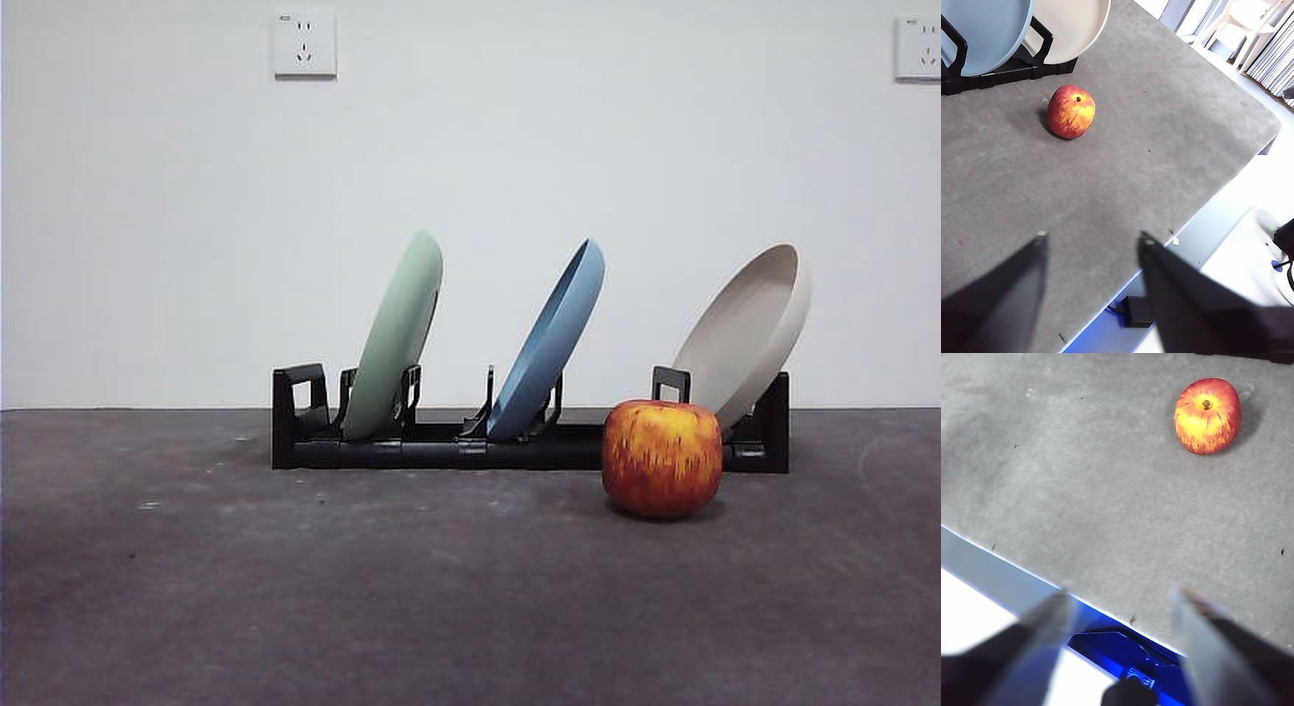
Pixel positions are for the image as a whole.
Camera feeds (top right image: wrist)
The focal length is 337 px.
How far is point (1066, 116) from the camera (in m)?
0.480
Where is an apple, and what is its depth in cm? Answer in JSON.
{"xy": [1070, 110], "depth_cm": 47.8}
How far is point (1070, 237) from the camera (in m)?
0.408
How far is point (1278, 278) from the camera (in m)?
0.498
